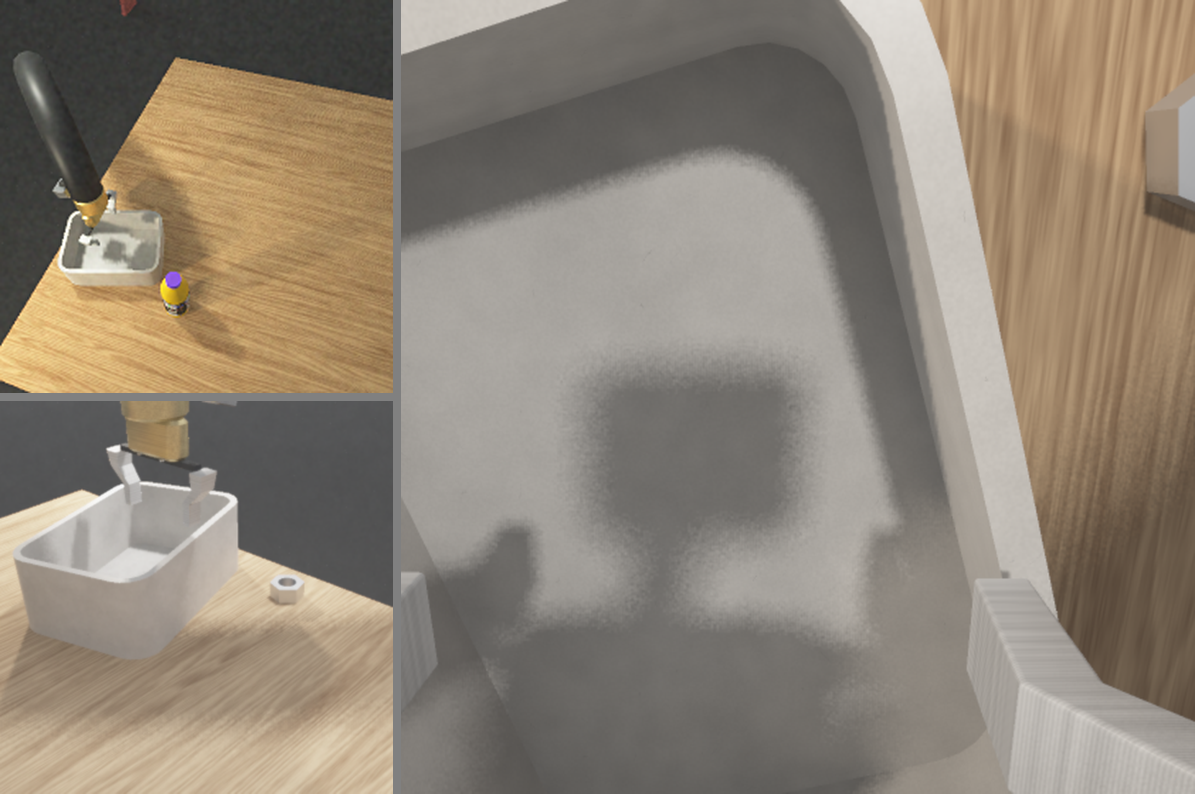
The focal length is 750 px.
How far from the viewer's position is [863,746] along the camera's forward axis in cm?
23.4

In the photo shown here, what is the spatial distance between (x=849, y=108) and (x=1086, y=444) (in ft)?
0.356

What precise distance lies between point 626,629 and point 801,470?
0.073 metres

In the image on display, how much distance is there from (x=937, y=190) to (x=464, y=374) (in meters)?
0.145

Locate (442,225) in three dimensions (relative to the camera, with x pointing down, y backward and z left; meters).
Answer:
(-0.042, -0.186, 0.088)

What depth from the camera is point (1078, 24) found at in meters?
0.172

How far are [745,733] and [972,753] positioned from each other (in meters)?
0.070

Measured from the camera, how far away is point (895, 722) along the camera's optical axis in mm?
231

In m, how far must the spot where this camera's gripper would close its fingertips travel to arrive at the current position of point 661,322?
0.097

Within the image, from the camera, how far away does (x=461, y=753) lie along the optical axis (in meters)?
0.206

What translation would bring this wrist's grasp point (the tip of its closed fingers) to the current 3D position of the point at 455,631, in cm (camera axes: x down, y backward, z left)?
(3.3, -10.2, 8.4)

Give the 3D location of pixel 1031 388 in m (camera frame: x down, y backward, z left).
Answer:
(-0.002, -0.200, -0.062)

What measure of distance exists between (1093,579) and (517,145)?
0.194 m

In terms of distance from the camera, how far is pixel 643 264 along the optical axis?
188 millimetres

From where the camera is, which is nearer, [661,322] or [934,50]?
[934,50]

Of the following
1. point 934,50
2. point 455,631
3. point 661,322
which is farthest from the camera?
point 455,631

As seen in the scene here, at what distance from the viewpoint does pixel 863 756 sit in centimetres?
23.5

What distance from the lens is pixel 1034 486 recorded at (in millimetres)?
209

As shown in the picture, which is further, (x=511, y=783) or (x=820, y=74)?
(x=511, y=783)

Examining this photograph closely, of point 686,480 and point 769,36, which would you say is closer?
point 769,36

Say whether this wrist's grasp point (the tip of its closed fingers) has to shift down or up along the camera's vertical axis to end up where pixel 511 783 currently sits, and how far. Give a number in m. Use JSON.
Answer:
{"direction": "down", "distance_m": 0.081}

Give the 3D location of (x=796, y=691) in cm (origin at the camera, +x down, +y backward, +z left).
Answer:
(8.9, -22.8, 0.1)

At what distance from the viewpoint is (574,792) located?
24.1cm

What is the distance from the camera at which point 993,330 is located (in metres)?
0.109

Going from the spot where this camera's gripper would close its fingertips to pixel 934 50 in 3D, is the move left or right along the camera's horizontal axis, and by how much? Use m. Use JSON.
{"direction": "right", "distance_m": 0.033}

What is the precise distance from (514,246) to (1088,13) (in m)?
0.147

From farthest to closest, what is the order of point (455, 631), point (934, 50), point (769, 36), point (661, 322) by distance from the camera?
point (455, 631) > point (661, 322) > point (769, 36) > point (934, 50)
